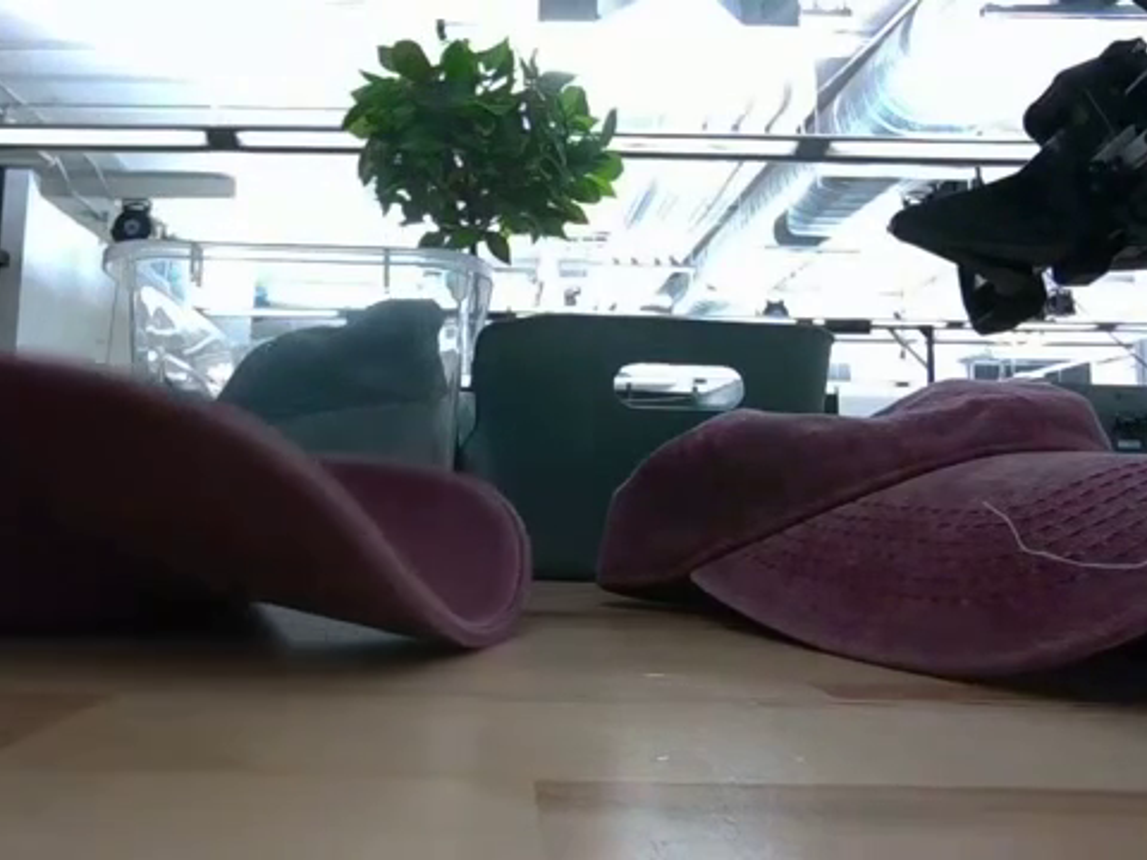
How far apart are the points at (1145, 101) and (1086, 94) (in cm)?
5.0
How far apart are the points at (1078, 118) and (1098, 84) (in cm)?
1.8
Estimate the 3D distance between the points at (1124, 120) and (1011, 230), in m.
0.078
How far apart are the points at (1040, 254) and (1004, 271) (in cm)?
2.4
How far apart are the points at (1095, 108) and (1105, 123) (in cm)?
0.9
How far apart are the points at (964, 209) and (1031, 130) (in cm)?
9.3
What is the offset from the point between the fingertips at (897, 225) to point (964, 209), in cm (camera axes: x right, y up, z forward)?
2.6, 0.5, -1.5
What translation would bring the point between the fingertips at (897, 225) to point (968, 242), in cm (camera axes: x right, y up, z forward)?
2.8, -1.3, -1.6
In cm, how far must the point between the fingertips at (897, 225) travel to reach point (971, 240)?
3.5
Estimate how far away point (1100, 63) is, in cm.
39.5
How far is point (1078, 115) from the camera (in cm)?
40.6
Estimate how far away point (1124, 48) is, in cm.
37.6
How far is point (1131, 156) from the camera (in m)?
0.347
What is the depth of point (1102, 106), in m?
0.389
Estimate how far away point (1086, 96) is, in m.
0.397
